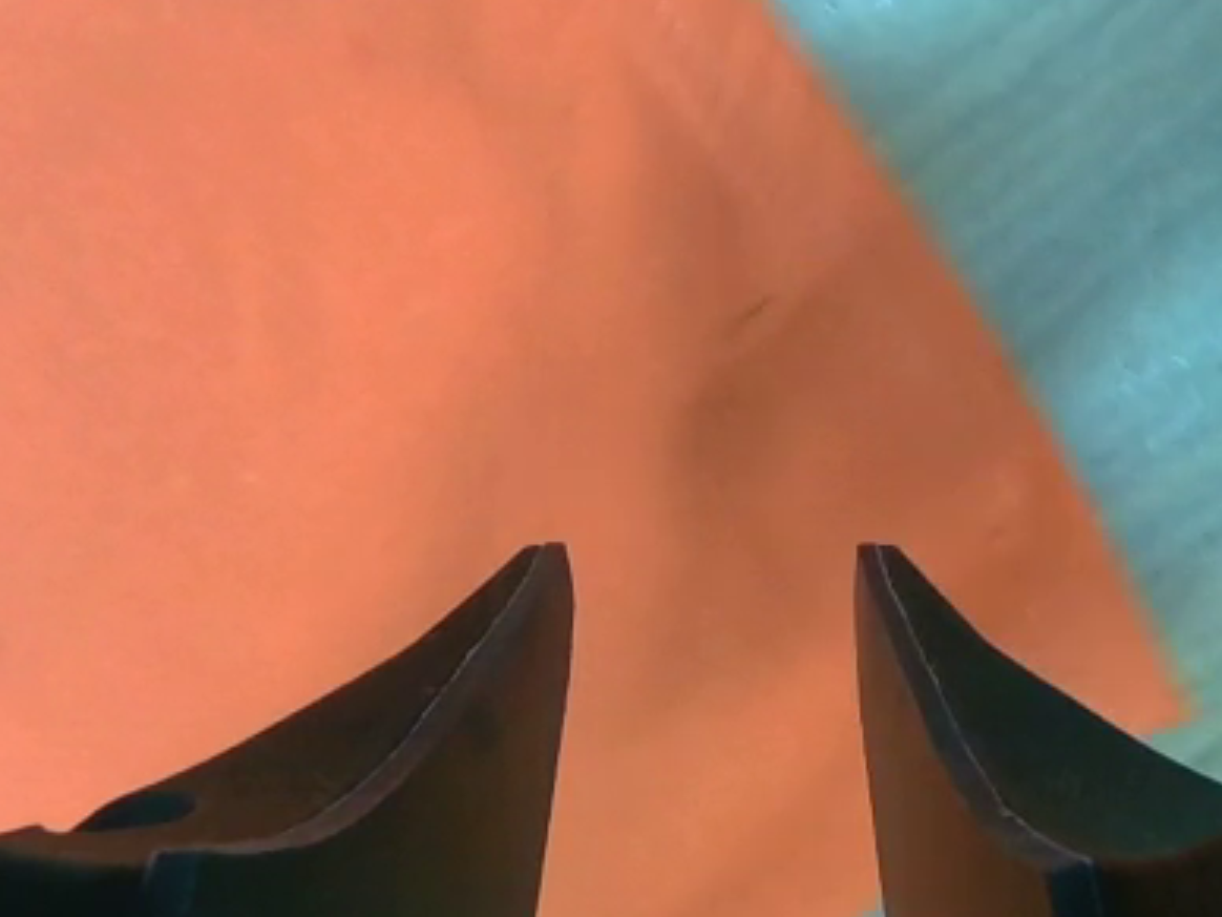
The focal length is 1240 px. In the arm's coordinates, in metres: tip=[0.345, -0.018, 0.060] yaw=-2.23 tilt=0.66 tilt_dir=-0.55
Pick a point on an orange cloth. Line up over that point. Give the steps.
Orange cloth: pixel (303, 193)
Where the gripper would land: (745, 473)
Gap right in the picture ≈ -0.068 m
Gap up in the picture ≈ 0.045 m
Picture right, in the arm's axes = (cos(yaw), sin(yaw)) = (cos(-2.23), sin(-2.23)) = (-0.612, -0.790)
Picture up, in the arm's axes = (-sin(yaw), cos(yaw)) = (0.790, -0.612)
Move = gap right * picture right + gap up * picture up = -0.068 * (-0.612, -0.790) + 0.045 * (0.790, -0.612) = (0.077, 0.026) m
Goal = tip + move = (0.345, -0.018) + (0.077, 0.026) = (0.422, 0.008) m
Distance to move = sqrt(0.077^2 + 0.026^2) = 0.081 m
Lined up before the move (within 0.02 m)? 0.081 >= 0.02, so no
